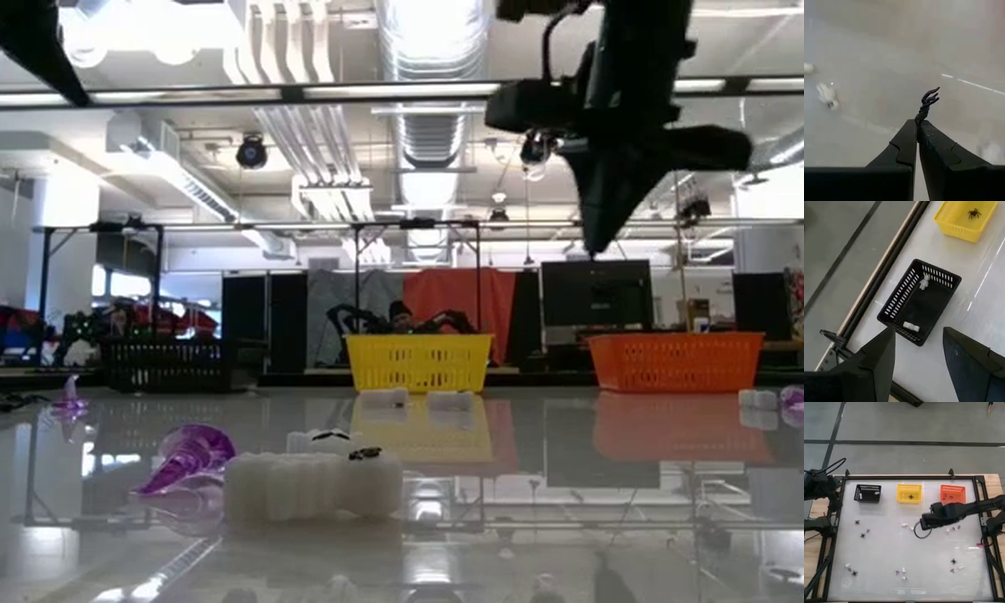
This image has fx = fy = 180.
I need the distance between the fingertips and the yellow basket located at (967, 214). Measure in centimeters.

44.2 cm.

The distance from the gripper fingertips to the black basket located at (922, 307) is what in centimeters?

29.8 cm.

